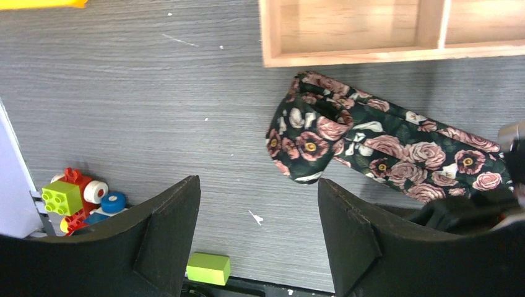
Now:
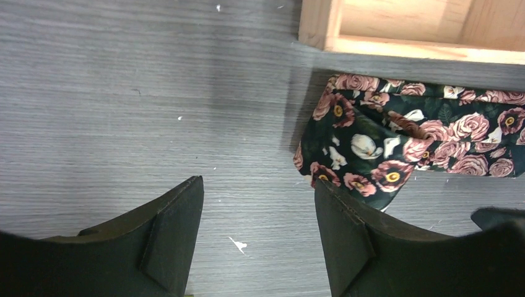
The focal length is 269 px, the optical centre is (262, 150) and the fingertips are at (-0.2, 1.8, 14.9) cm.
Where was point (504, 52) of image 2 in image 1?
[412, 52]
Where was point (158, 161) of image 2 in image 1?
[196, 149]
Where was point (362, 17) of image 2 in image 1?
[319, 37]
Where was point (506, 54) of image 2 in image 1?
[414, 53]
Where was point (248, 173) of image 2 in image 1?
[255, 159]
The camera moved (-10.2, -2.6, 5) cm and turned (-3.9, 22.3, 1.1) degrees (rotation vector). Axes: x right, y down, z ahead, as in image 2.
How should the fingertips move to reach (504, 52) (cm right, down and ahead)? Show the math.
Match in image 1: (412, 52)
Lens distortion: small
With the camera's turn undone = (412, 52) rotated by (3.9, -22.3, -1.1) degrees = (295, 42)
Parallax in x = 295 - 504 = -209 px
Pixels from centre = 295 - 262 = 33 px
Depth = (focal length * move right - pixels from centre * move ahead) / parallax = (269 * (-10.2) - 33 * 5) / (-209) = (-2743.8 - 165) / (-209) = -2908.8 / (-209) = 13.9 cm
Right of the camera ≈ 12.7 cm
Down from the camera ≈ -5.1 cm
Offset = (right, down, depth) - fingertips = (12.7, -5.1, 13.9) - (-0.2, 1.8, 14.9) = (12.9, -6.9, -1.0) cm
Between the fingers? no
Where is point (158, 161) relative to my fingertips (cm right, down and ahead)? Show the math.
Match in image 1: (196, 149)
Lens distortion: small
With the camera's turn undone = (196, 149) rotated by (3.9, -22.3, -1.1) degrees = (65, 131)
Parallax in x = 65 - 158 = -93 px
Pixels from centre = 65 - 262 = -197 px
Depth = (focal length * move right - pixels from centre * move ahead) / parallax = (269 * (-10.2) - (-197) * 5) / (-93) = (-2743.8 - (-985)) / (-93) = -1758.8 / (-93) = 18.9 cm
Right of the camera = (x - centre x) * depth / focal length = (158 - 262) * 18.9 / 269 = -7.3 cm
Down from the camera = (y - centre y) * depth / focal length = (161 - 150) * 18.9 / 269 = 0.8 cm
Offset = (right, down, depth) - fingertips = (-7.3, 0.8, 18.9) - (-0.2, 1.8, 14.9) = (-7.1, -1.0, 4.0) cm
Between the fingers? no
